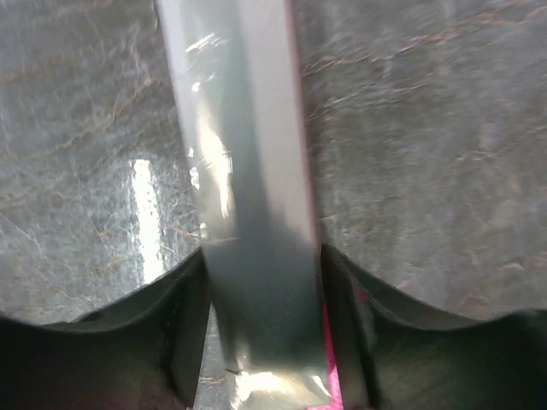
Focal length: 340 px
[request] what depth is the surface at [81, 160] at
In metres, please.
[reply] about 0.162 metres
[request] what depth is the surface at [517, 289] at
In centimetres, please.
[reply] about 18.5 centimetres
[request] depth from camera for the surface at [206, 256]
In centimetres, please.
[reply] about 11.1 centimetres
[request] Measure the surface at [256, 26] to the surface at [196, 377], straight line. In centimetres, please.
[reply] about 10.9 centimetres
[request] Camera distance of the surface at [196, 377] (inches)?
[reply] about 4.1 inches
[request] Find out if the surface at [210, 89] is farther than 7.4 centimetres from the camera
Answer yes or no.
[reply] yes
